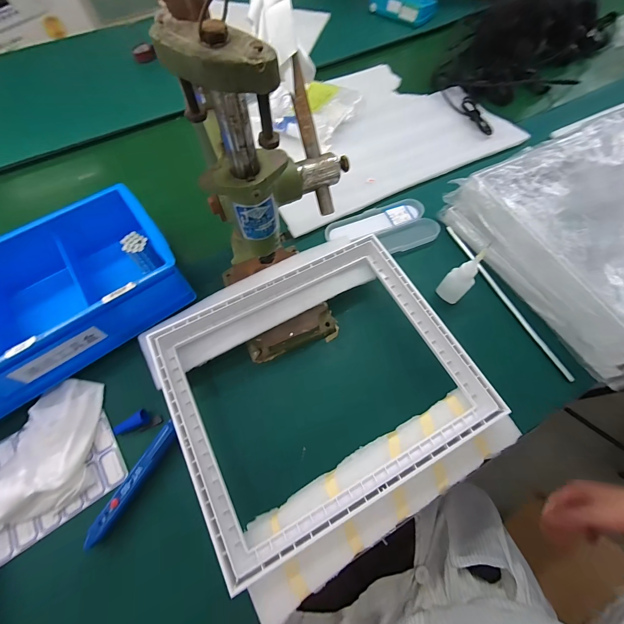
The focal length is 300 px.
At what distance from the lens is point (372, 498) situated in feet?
0.957

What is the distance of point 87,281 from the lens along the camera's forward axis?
1.544 feet

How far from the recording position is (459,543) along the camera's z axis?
0.426m

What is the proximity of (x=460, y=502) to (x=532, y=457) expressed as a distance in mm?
847

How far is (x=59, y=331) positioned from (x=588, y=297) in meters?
0.631

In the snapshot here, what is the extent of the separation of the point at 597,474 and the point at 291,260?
4.182ft

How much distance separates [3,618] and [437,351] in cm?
55.1

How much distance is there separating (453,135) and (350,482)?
651mm

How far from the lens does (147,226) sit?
1.315ft

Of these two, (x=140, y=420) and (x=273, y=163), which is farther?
(x=140, y=420)

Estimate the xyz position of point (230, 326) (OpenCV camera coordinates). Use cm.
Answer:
(-10.6, 1.9, 38.8)

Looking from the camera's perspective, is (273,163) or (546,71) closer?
(273,163)

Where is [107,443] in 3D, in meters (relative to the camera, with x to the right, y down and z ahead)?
(-0.256, 0.165, 0.375)

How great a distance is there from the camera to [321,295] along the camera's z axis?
1.357 ft

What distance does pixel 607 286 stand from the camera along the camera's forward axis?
14.95 inches

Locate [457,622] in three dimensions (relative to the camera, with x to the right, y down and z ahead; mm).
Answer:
(154, 328, 316)

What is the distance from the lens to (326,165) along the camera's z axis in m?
0.281

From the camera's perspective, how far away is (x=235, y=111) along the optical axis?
0.621 ft

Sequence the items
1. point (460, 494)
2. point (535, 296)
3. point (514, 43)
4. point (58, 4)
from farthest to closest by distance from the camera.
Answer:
point (58, 4)
point (514, 43)
point (460, 494)
point (535, 296)

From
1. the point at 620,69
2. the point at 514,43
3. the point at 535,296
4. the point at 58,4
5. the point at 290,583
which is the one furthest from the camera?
the point at 58,4

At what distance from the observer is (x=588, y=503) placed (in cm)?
40.5

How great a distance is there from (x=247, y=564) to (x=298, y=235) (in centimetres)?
41.6
